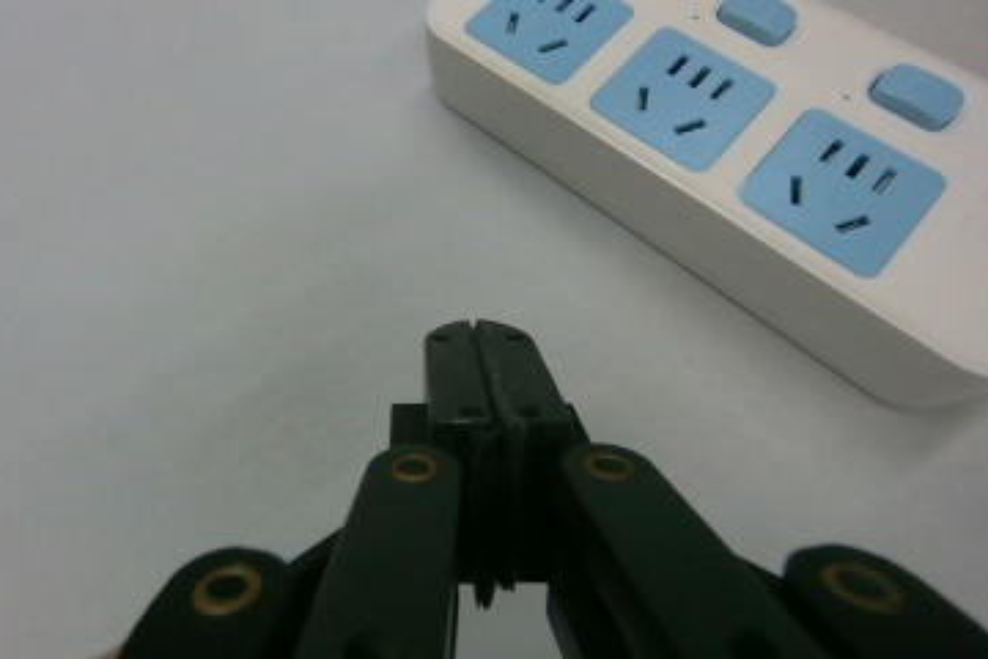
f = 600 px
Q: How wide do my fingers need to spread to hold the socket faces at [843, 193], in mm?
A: 34 millimetres
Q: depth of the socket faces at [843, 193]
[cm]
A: 13.5 centimetres
